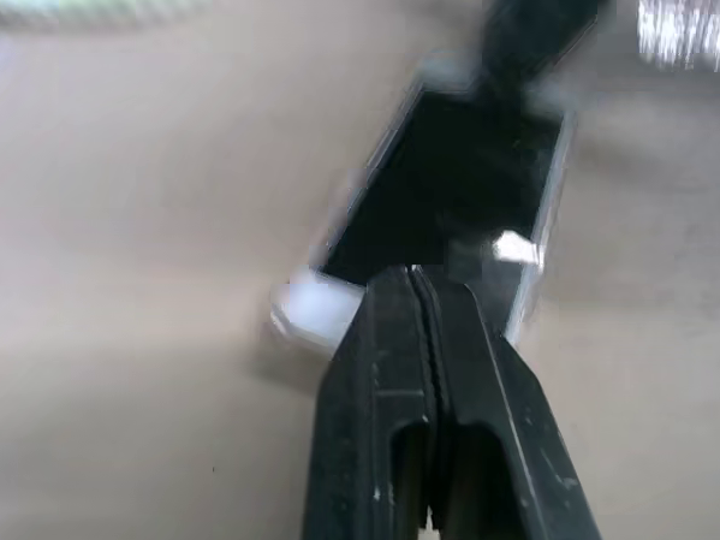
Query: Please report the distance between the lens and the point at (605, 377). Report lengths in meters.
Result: 0.107 m.
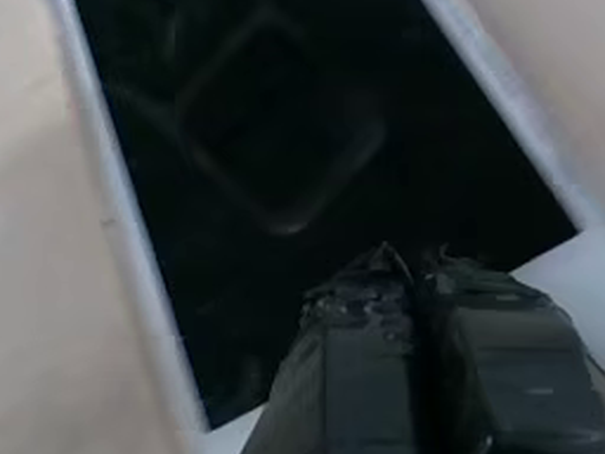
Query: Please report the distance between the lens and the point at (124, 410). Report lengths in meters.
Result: 0.118 m.
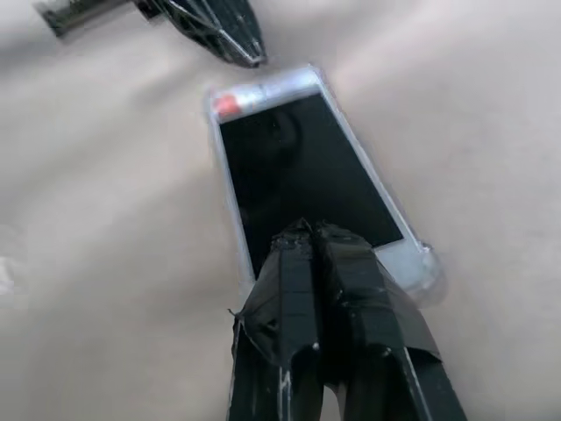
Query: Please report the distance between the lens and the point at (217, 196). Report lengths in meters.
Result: 0.136 m.
